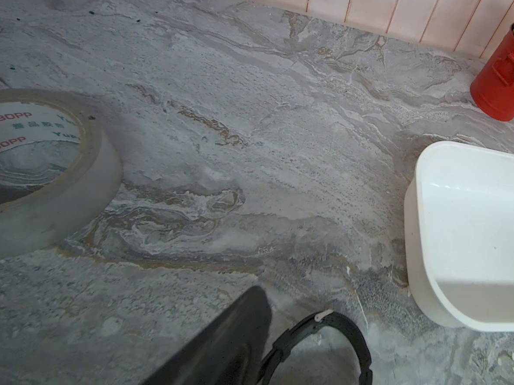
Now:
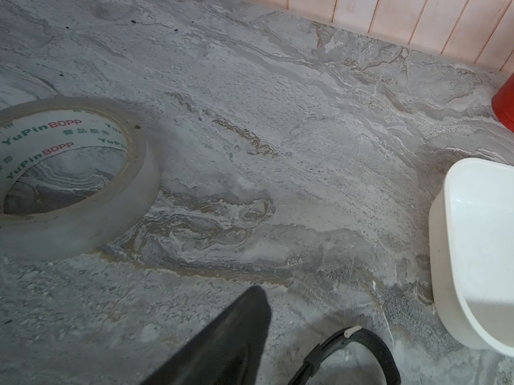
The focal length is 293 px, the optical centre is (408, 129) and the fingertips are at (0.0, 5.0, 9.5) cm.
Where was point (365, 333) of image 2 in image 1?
[337, 317]
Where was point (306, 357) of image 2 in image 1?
[275, 342]
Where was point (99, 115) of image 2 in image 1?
[50, 107]
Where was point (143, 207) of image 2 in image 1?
[102, 200]
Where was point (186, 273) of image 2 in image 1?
[150, 266]
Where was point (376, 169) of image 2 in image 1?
[351, 156]
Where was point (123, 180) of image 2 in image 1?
[76, 172]
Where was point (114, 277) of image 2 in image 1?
[72, 272]
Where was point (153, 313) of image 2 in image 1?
[115, 307]
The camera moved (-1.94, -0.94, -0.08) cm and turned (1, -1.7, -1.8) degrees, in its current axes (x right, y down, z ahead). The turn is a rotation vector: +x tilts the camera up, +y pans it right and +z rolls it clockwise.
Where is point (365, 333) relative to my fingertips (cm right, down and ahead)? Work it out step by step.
In image 1: (337, 317)
Lens distortion: small
With the camera's turn undone = (337, 317) rotated by (-1, 1.7, 1.8) degrees = (339, 321)
Parallax in x = 339 - 365 = -26 px
Pixels from centre = 339 - 408 = -69 px
Depth = (focal length * move right - pixels from centre * move ahead) / parallax = (293 * (-1.94) - (-69) * (-0.08)) / (-26) = (-568.42 - 5.52) / (-26) = -573.94 / (-26) = 22.1 cm
Right of the camera: about -3.2 cm
Down from the camera: about 14.4 cm
Offset = (right, down, depth) - fingertips = (-3.2, 14.4, 22.1) - (0.0, 5.0, 9.5) = (-3.2, 9.4, 12.6) cm
Between the fingers? no
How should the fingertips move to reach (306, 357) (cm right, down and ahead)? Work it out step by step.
In image 1: (275, 342)
Lens distortion: small
With the camera's turn undone = (275, 342) rotated by (-1, 1.7, 1.8) degrees = (277, 343)
Parallax in x = 277 - 306 = -29 px
Pixels from centre = 277 - 408 = -131 px
Depth = (focal length * move right - pixels from centre * move ahead) / parallax = (293 * (-1.94) - (-131) * (-0.08)) / (-29) = (-568.42 - 10.48) / (-29) = -578.9 / (-29) = 20.0 cm
Right of the camera: about -6.9 cm
Down from the camera: about 14.6 cm
Offset = (right, down, depth) - fingertips = (-6.9, 14.6, 20.0) - (0.0, 5.0, 9.5) = (-6.9, 9.6, 10.5) cm
Between the fingers? no
